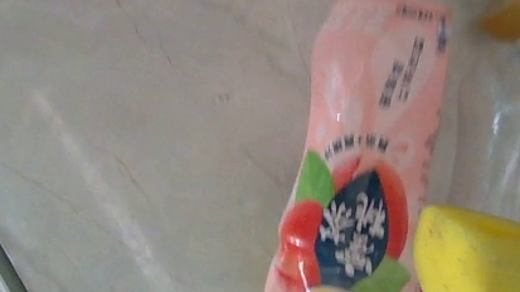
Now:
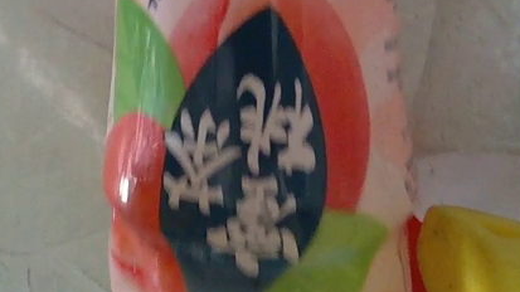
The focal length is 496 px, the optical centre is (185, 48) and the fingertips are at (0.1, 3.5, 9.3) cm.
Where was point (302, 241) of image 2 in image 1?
[374, 265]
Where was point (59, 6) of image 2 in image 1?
[253, 148]
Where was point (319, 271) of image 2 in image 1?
[379, 282]
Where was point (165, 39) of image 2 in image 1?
[330, 172]
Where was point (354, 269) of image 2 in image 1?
[394, 288]
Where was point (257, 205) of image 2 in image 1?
[358, 245]
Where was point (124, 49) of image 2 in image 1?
[306, 173]
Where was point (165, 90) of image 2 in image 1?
[325, 192]
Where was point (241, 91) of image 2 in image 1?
[358, 198]
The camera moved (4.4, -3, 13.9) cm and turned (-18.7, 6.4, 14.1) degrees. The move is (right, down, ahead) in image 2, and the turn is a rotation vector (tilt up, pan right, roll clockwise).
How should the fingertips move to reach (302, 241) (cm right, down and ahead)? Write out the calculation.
In image 1: (374, 265)
Lens distortion: small
Corrected for the turn = (374, 265) rotated by (18.7, -6.4, -14.1) degrees = (326, 48)
Shift in y = 48 - 241 = -193 px
Pixels from centre = 48 - 48 = 0 px
Depth = (focal length * move down - pixels from centre * move ahead) / shift = (496 * (-3) - 0 * 13.9) / (-193) = (-1488 - 0) / (-193) = -1488 / (-193) = 7.7 cm
Right of the camera = (x - centre x) * depth / focal length = (302 - 185) * 7.7 / 496 = 1.8 cm
Down from the camera = (y - centre y) * depth / focal length = (241 - 48) * 7.7 / 496 = 3.0 cm
From the fingertips = (right, down, depth) - fingertips = (1.8, 3.0, 7.7) - (0.1, 3.5, 9.3) = (1.7, -0.5, -1.6) cm
Would the fingertips close on that exact spot? maybe
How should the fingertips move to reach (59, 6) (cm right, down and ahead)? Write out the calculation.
In image 1: (253, 148)
Lens distortion: small
Corrected for the turn = (253, 148) rotated by (18.7, -6.4, -14.1) degrees = (199, -27)
Shift in x = 199 - 59 = 140 px
Pixels from centre = 199 - 185 = 14 px
Depth = (focal length * move right - pixels from centre * move ahead) / shift = (496 * 4.4 - 14 * 13.9) / 140 = (2182.4 - 194.6) / 140 = 1987.8 / 140 = 14.2 cm
Right of the camera = (x - centre x) * depth / focal length = (59 - 185) * 14.2 / 496 = -3.6 cm
Down from the camera = (y - centre y) * depth / focal length = (6 - 48) * 14.2 / 496 = -1.2 cm
From the fingertips = (right, down, depth) - fingertips = (-3.6, -1.2, 14.2) - (0.1, 3.5, 9.3) = (-3.7, -4.7, 4.9) cm
Would the fingertips close on that exact spot? no
